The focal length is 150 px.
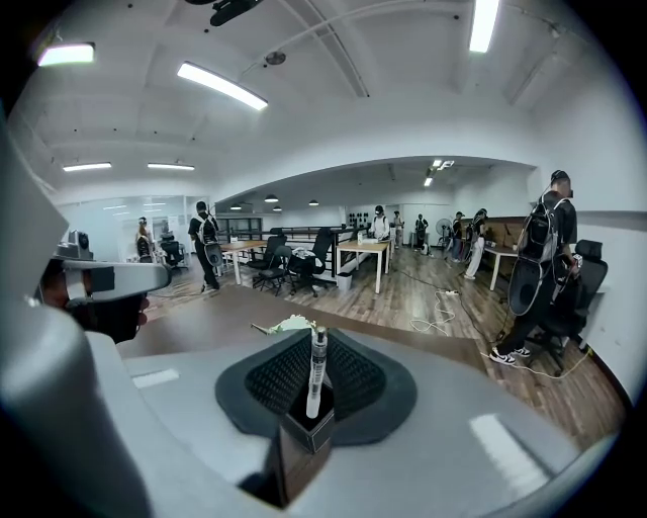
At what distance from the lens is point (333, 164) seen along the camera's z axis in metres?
2.330

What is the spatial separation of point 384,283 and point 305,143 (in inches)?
117.07

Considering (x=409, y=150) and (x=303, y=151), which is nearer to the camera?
(x=409, y=150)

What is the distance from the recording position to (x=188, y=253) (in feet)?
13.382

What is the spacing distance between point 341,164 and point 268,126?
2115 millimetres

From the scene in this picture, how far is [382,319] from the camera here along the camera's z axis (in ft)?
5.337

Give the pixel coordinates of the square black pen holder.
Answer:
(302, 430)

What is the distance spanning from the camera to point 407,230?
15.840ft

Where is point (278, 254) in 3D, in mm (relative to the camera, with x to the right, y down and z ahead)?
(-703, -2, 2414)

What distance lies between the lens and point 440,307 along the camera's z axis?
1695 mm

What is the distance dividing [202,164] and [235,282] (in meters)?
4.091

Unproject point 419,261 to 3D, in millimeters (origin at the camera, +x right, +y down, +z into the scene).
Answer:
(2694, 193, 3832)

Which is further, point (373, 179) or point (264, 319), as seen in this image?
point (373, 179)

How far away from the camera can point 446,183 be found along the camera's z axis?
3865 millimetres

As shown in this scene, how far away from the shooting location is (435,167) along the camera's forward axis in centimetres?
312.4

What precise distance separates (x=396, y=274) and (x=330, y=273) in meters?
1.422

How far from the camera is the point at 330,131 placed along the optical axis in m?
2.215

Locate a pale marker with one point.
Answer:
[315, 372]

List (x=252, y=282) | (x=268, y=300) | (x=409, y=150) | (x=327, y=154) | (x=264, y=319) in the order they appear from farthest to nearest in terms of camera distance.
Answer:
(x=252, y=282) > (x=327, y=154) > (x=409, y=150) > (x=268, y=300) > (x=264, y=319)
